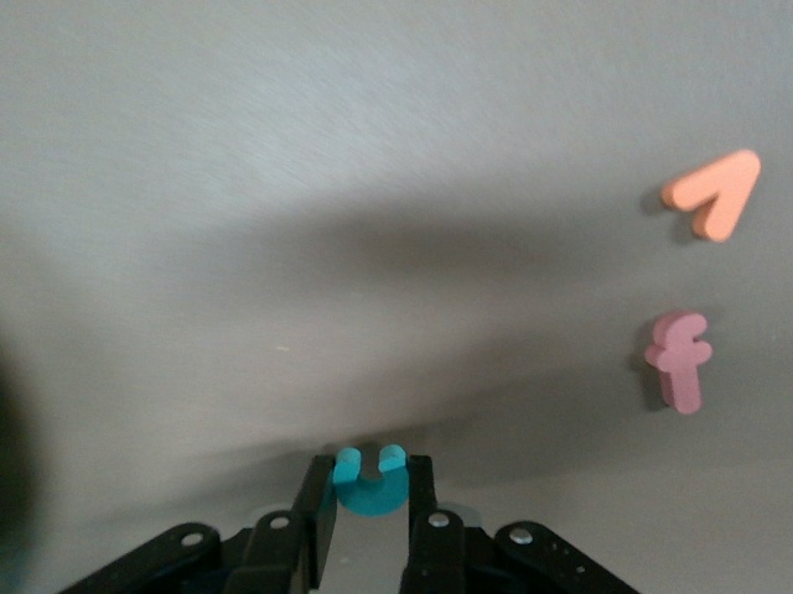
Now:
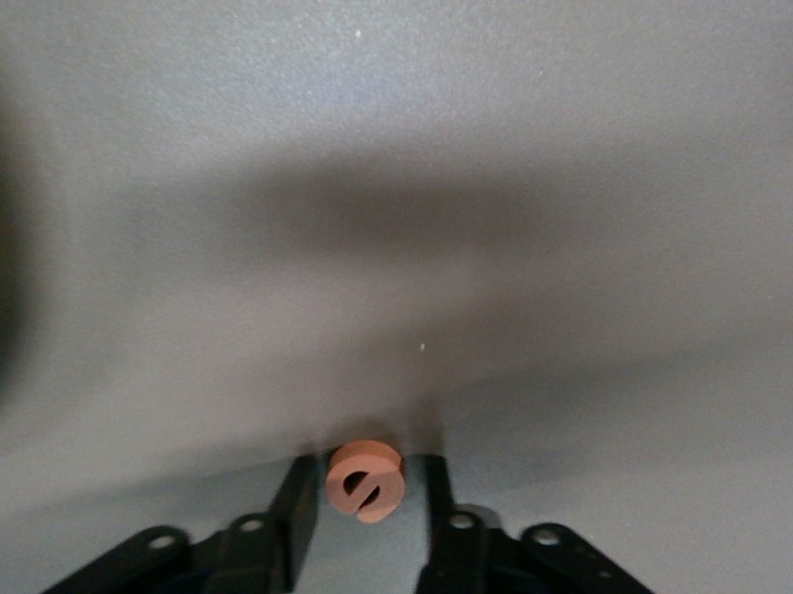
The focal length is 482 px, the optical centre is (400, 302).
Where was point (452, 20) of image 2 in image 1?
[351, 341]
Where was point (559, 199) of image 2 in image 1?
[444, 457]
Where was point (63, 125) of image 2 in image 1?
[71, 412]
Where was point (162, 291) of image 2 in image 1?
[140, 521]
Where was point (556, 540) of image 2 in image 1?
on the gripper
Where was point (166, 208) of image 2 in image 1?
[143, 465]
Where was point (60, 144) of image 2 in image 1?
[67, 424]
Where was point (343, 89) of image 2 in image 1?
[273, 386]
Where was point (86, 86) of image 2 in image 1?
[87, 387]
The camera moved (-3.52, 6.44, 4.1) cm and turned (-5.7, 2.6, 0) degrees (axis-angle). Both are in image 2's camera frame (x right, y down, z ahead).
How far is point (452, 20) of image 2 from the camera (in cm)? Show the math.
Same point in image 1: (351, 341)
Lens distortion: small
Corrected for the turn = (351, 341) rotated by (5.7, -2.6, 0) degrees = (329, 293)
Parallax in y = 293 - 20 = 273 px
Pixels from centre = 293 - 302 = -9 px
Depth = (focal length × move down - pixels from centre × move ahead) / parallax = (482 × 6.44 - (-9) × 4.1) / 273 = (3104.08 - (-36.9)) / 273 = 3140.98 / 273 = 11.5 cm
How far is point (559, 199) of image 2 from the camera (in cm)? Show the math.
Same point in image 1: (444, 457)
Lens distortion: small
Corrected for the turn = (444, 457) rotated by (5.7, -2.6, 0) degrees = (421, 405)
Parallax in y = 405 - 199 = 206 px
Pixels from centre = 405 - 302 = 103 px
Depth = (focal length × move down - pixels from centre × move ahead) / parallax = (482 × 6.44 - 103 × 4.1) / 206 = (3104.08 - 422.3) / 206 = 2681.78 / 206 = 13.0 cm
